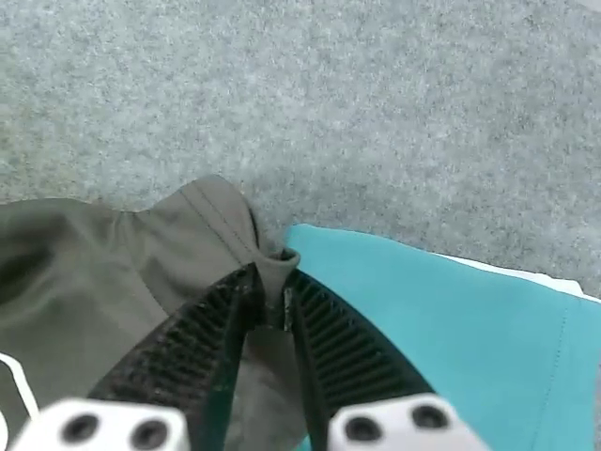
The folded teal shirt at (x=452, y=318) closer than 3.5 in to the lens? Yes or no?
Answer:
no
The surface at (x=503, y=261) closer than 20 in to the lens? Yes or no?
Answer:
yes
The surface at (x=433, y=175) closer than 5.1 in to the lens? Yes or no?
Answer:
no
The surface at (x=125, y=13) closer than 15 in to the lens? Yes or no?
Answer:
yes
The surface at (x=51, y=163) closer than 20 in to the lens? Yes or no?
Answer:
yes
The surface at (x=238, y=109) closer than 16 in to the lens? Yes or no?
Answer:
yes
